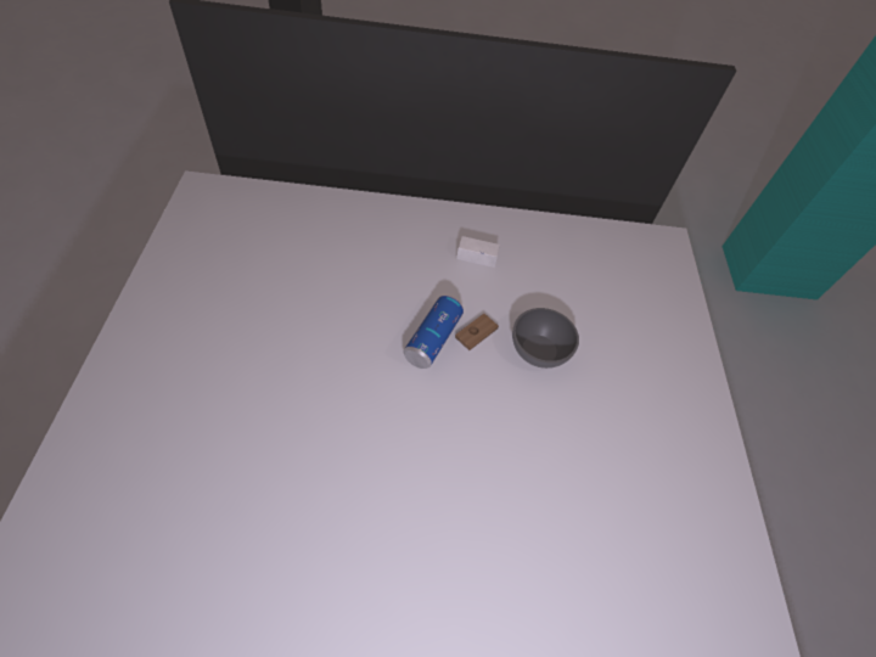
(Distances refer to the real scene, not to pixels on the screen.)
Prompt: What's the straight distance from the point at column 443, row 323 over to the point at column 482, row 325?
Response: About 0.09 m

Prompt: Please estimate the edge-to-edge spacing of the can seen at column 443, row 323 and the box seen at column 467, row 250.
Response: About 0.13 m

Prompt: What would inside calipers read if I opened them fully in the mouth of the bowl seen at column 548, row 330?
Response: About 0.11 m

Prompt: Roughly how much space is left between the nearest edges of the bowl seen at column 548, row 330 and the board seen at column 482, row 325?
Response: About 0.03 m

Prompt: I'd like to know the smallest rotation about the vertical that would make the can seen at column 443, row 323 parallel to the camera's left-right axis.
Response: About 63 deg

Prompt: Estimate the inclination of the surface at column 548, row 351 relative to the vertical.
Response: About 90 deg

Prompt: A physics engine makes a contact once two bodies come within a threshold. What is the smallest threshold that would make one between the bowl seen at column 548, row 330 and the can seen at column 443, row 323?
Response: About 0.09 m

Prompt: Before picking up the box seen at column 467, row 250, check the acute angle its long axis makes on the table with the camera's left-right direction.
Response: About 13 deg

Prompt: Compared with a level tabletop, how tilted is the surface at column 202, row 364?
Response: About 0 deg

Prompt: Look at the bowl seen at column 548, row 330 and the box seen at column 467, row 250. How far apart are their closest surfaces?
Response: About 0.15 m

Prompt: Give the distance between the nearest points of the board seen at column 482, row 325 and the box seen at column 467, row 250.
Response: About 0.12 m

